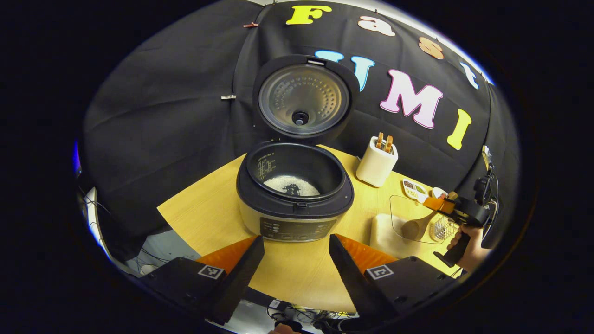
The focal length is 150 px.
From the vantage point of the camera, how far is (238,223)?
31.9 centimetres

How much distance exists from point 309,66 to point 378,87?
612 mm

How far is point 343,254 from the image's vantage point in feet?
0.32

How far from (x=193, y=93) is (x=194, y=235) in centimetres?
78.2

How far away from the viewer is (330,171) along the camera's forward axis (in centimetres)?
34.9

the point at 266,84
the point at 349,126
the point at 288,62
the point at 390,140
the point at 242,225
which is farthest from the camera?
the point at 349,126

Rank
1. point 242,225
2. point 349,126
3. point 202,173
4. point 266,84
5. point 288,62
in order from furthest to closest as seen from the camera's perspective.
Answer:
point 202,173 > point 349,126 > point 242,225 > point 266,84 > point 288,62

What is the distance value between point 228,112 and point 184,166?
495mm

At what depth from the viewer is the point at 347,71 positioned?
21.8cm

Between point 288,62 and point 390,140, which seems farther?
point 390,140

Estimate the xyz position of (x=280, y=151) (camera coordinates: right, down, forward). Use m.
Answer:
(-0.045, -0.050, 0.380)

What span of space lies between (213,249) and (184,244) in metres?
0.08

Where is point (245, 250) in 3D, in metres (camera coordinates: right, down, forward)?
(-0.045, 0.081, 0.105)

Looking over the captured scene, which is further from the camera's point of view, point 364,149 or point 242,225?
point 364,149

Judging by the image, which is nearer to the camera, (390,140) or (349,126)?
(390,140)

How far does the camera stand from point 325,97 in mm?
297

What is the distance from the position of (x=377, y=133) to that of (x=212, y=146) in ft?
3.33

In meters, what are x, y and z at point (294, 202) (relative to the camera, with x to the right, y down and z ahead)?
(-0.004, 0.059, 0.224)

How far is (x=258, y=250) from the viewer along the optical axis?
0.401ft

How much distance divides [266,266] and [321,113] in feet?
1.34

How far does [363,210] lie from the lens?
42.6 cm

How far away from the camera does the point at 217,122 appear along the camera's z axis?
0.82m

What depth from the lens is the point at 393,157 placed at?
459 millimetres
